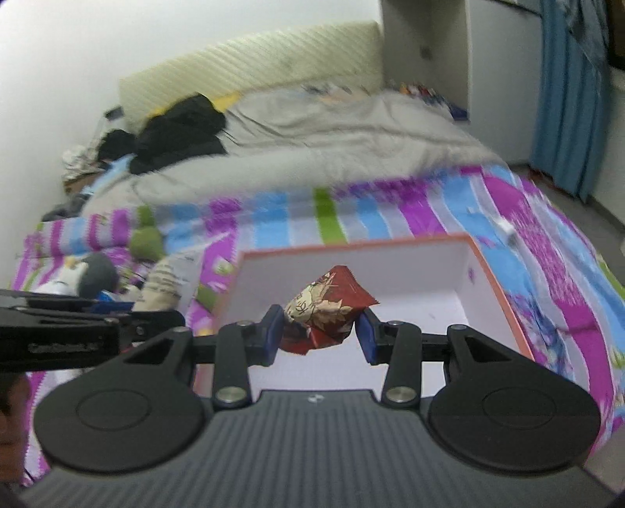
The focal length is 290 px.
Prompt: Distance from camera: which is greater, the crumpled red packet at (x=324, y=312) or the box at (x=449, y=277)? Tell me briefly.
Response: My answer is the box.

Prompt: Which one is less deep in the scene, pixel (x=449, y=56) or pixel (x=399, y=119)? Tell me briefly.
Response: Pixel (x=399, y=119) is nearer the lens.

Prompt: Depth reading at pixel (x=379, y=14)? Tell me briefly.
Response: Looks like 1.45 m.

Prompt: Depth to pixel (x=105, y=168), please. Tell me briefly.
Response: 1.35 m.

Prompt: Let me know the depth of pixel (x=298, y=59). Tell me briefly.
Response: Pixel (x=298, y=59) sits about 1.57 m away.

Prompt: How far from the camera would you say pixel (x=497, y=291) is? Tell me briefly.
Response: Pixel (x=497, y=291) sits about 0.29 m away.

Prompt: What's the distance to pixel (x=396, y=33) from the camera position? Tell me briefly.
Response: Roughly 1.53 m from the viewpoint.

